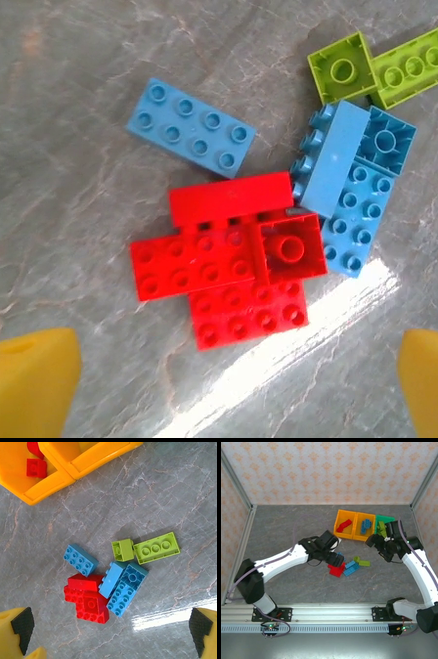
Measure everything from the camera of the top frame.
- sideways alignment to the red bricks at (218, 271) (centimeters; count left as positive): 1
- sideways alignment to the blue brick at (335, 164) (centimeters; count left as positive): -5
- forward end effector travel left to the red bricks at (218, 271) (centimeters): 10
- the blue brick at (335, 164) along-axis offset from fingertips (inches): 5
